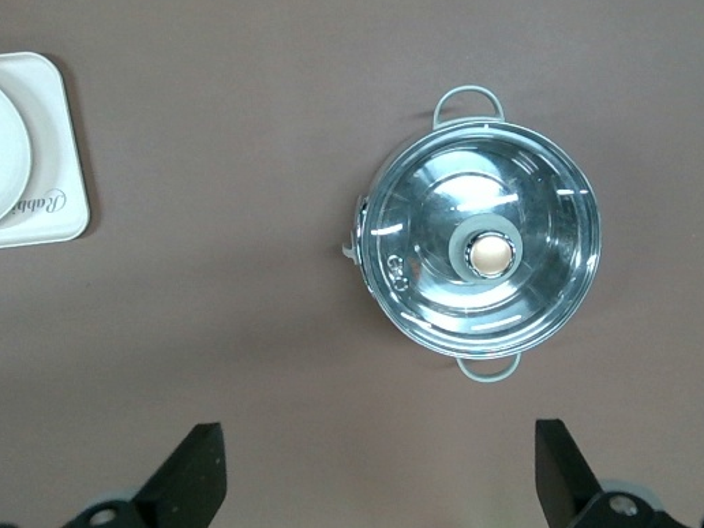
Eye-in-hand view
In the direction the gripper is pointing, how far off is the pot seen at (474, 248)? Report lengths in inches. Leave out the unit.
12.3
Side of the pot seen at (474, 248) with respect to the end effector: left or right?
right
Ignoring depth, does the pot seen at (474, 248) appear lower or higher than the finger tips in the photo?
higher
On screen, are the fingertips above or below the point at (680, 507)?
above
